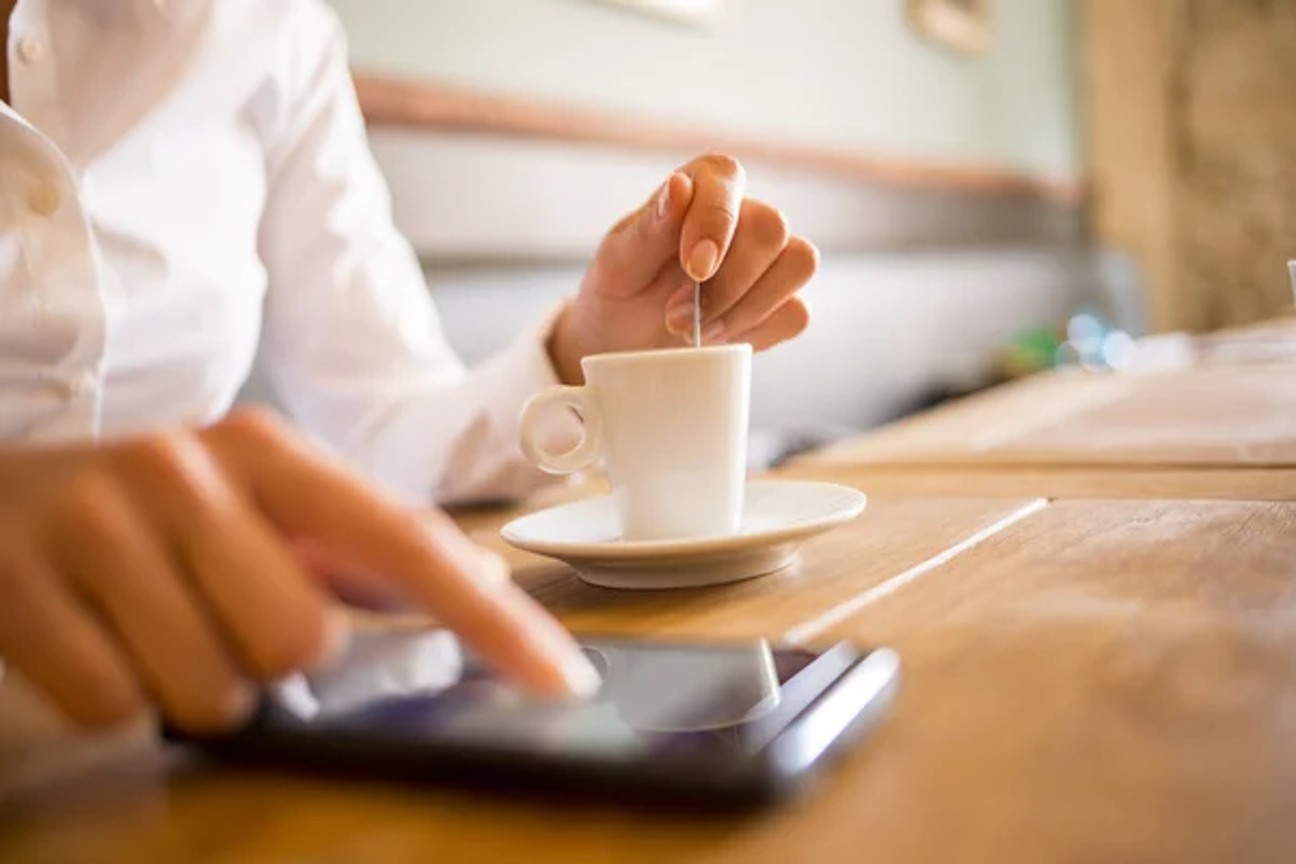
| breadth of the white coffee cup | 6 centimeters |
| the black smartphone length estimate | 16 centimeters |
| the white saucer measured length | 11 centimeters |
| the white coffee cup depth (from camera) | 59 centimeters |
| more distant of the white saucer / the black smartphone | the white saucer |
